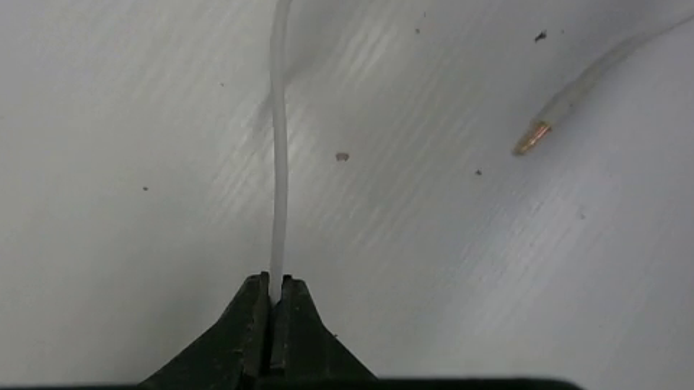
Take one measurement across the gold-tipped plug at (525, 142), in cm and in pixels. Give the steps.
Physical span ≈ 1.6 cm
Edges: (514, 154), (545, 123)
Span in the image = √((545 − 514)² + (154 − 123)²) = 44 px
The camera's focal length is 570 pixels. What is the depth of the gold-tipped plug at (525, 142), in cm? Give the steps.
Depth = focal length × physical span / span in the image = 570 × 1.6 / 44 = 20.7 cm
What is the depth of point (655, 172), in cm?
21.5
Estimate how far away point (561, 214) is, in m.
0.211
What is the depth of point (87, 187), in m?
0.195
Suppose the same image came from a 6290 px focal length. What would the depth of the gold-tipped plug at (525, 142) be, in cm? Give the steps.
Depth = focal length × physical span / span in the image = 6290 × 1.6 / 44 = 228.7 cm
